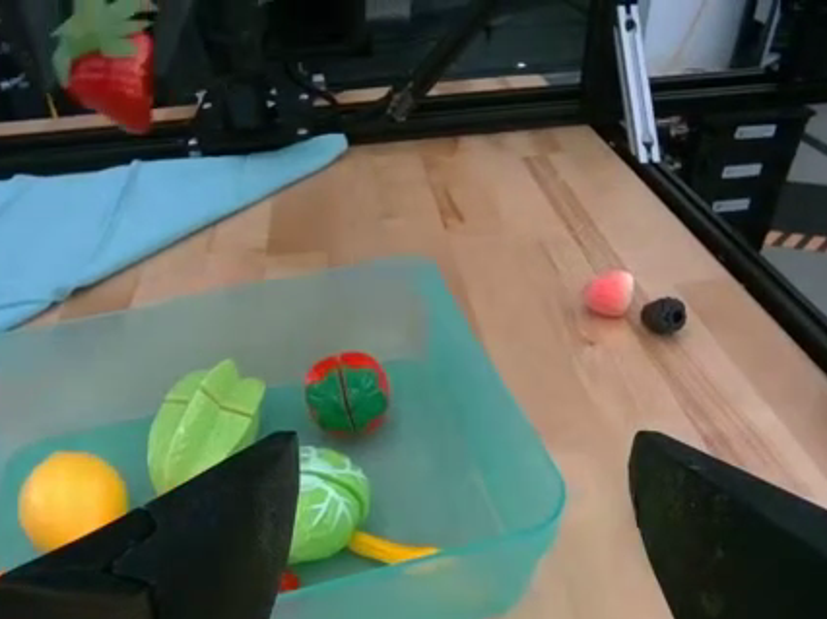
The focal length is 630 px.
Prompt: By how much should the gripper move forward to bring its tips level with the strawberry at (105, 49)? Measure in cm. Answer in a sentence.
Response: Along where the gripper points, the separation between its tips and the strawberry at (105, 49) is 13.4 centimeters.

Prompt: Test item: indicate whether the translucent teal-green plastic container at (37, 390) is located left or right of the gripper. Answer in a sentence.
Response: To grasp the translucent teal-green plastic container, the jaws have to slide left.

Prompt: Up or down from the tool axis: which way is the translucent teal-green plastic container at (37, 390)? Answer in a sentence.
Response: For pointing at the translucent teal-green plastic container at (37, 390), the required vertical shift in the gripper frame is down.

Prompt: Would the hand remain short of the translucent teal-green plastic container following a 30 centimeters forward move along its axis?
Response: no

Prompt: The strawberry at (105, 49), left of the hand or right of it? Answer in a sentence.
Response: With the gripper as reference, the strawberry at (105, 49) sits to the left.

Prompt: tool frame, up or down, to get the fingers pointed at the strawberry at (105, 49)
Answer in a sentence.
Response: In the gripper frame, the vertical direction toward the strawberry at (105, 49) is up.

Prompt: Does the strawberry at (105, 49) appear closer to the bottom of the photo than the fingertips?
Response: No.

